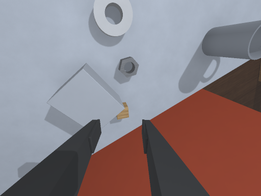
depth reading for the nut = 26.0 cm
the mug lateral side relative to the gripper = right
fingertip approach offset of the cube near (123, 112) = 15.6 cm
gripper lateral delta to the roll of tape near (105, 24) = 3.9 cm left
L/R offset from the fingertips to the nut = 1.0 cm right
